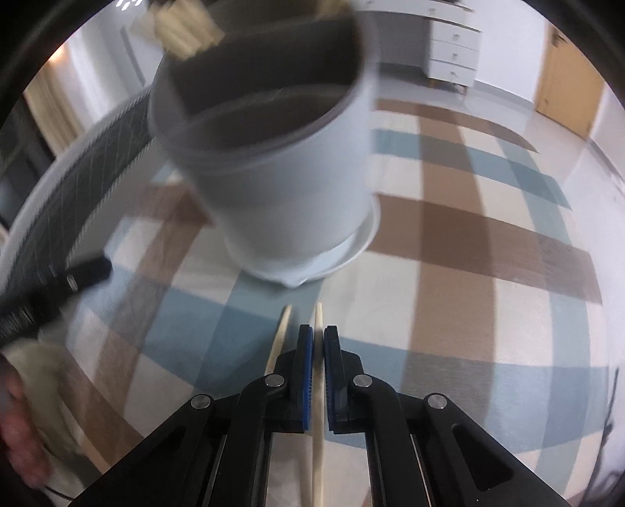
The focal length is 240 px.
[INFO] checked rug position in the image: [488, 242]
[INFO] camera-to-spot at [233, 300] distance: 6.4in.
[INFO] direct distance the spot at [210, 158]–the spot at [293, 249]: 2.5in.
[INFO] the utensil holder at [281, 187] distance from the spot at [203, 300]: 4.7in.
